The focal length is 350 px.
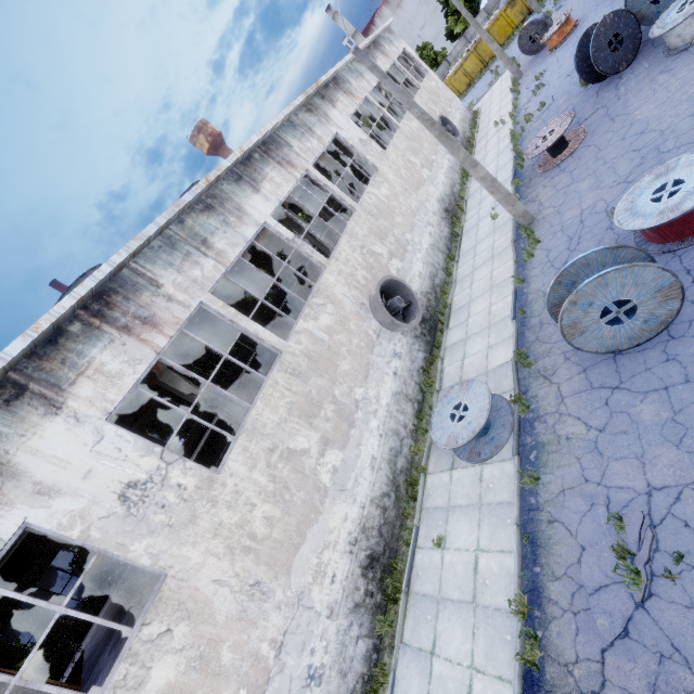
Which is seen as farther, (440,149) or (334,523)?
(440,149)

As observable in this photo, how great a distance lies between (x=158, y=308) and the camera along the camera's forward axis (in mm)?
8727

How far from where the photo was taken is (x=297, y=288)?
117ft

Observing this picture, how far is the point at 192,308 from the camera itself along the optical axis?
921cm

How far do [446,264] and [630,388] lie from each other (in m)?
11.0

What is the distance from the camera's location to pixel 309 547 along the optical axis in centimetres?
840

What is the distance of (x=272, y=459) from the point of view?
345 inches

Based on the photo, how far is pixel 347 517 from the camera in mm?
9219

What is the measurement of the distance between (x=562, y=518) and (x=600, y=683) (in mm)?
2264

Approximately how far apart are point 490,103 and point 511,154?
13.8 m

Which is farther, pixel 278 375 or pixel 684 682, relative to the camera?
pixel 278 375

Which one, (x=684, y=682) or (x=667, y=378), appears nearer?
(x=684, y=682)

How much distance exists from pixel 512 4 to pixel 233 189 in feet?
137

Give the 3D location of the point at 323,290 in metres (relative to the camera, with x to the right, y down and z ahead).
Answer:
(-0.81, -1.98, 12.09)

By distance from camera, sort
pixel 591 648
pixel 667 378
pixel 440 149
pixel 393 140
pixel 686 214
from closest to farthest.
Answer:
pixel 591 648, pixel 667 378, pixel 686 214, pixel 393 140, pixel 440 149

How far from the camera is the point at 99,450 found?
6.95m

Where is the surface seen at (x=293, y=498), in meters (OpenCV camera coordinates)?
(-1.34, 3.77, 8.65)

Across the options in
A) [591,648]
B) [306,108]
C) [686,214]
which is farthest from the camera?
[306,108]

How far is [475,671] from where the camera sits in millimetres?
6395

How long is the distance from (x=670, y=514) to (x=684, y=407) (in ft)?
6.11

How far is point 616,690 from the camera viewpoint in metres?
4.83

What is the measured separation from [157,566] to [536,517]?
24.8 feet

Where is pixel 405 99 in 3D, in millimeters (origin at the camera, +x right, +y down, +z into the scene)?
(1912, -8167, 11438)
